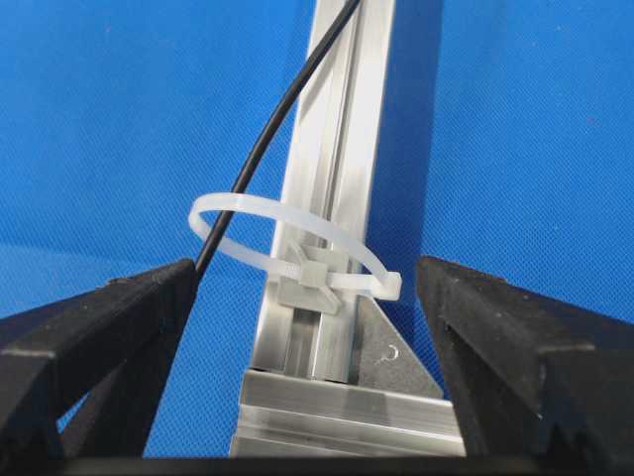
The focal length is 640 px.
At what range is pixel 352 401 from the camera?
0.617 ft

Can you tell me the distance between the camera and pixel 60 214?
236 mm

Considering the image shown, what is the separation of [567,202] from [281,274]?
12.1cm

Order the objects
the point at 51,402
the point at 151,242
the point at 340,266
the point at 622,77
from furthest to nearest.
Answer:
1. the point at 622,77
2. the point at 151,242
3. the point at 340,266
4. the point at 51,402

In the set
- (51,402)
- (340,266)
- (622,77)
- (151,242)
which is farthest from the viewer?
(622,77)

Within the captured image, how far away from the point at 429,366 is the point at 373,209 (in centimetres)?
6.1

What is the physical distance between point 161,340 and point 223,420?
0.280ft

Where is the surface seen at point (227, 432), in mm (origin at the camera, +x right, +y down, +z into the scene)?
(-28, 61, 210)

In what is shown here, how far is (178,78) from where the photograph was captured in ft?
0.842

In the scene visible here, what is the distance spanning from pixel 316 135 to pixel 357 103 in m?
0.019

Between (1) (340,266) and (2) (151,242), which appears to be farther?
(2) (151,242)

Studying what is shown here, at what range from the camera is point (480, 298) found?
0.112 metres

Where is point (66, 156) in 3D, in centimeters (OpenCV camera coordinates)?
(-9.3, -3.4, 24.4)

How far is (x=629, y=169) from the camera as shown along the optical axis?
0.251 meters

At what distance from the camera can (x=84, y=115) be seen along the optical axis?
25.0cm

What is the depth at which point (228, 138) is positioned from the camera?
249 millimetres

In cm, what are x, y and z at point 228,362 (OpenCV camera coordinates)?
(-2.9, 3.9, 21.9)

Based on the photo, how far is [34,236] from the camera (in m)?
0.232

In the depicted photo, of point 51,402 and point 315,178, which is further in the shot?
point 315,178

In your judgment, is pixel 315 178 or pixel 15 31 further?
pixel 15 31

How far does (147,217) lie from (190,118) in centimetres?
4.4

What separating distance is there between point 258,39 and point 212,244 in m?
0.118

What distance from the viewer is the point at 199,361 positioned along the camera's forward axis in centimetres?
21.8
